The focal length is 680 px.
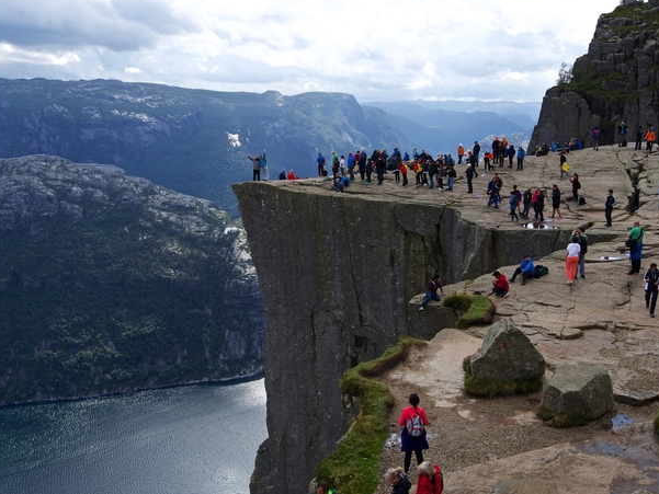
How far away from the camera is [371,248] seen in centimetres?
4166

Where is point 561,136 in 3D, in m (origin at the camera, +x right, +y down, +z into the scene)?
(24.39, -11.62, 71.24)

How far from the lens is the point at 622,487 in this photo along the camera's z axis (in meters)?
13.6

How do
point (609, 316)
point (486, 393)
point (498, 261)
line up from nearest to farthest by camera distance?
point (486, 393) → point (609, 316) → point (498, 261)

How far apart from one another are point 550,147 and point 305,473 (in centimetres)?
3983

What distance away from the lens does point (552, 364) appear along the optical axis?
67.4 feet

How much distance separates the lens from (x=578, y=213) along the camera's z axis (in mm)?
39106

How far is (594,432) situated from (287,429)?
3441 cm

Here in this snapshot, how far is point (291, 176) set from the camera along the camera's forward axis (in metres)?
50.2

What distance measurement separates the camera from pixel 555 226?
3558 cm

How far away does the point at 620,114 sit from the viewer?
2694 inches

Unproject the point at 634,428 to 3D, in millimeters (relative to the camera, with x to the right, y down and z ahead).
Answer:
(7276, 4344, 16205)

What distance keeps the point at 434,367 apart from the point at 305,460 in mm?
29533

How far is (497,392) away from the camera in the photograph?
18.7m

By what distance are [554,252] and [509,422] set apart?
17640mm

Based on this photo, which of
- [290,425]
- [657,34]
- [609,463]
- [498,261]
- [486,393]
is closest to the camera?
[609,463]

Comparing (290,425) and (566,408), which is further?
(290,425)

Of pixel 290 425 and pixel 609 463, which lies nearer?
pixel 609 463

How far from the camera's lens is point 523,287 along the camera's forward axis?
2830 centimetres

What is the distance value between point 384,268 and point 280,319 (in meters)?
10.1

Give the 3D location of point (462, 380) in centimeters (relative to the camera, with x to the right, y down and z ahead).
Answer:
(385, 388, 1973)

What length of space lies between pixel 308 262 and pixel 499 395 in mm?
27132
